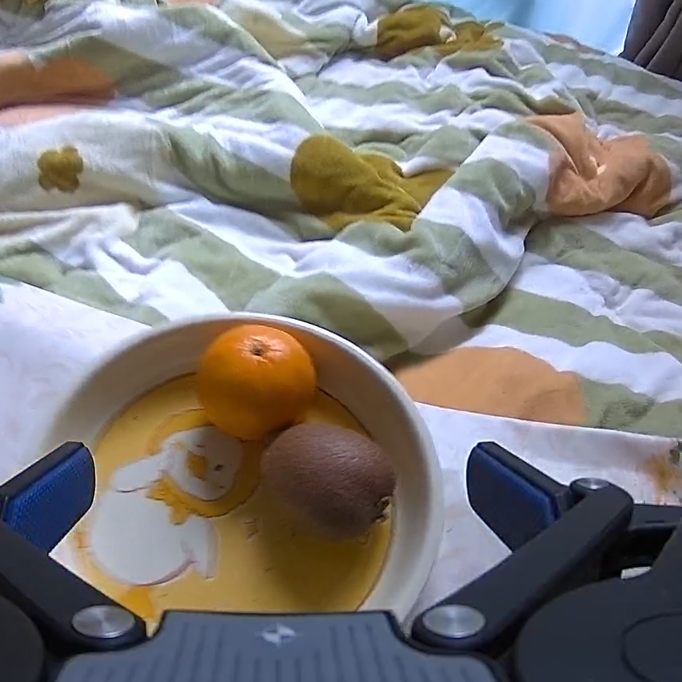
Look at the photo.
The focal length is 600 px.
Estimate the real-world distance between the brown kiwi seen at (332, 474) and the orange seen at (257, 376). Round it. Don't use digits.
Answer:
six centimetres
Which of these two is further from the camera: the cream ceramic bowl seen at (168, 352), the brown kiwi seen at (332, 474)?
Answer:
the cream ceramic bowl
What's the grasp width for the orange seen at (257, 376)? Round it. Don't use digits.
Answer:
six centimetres
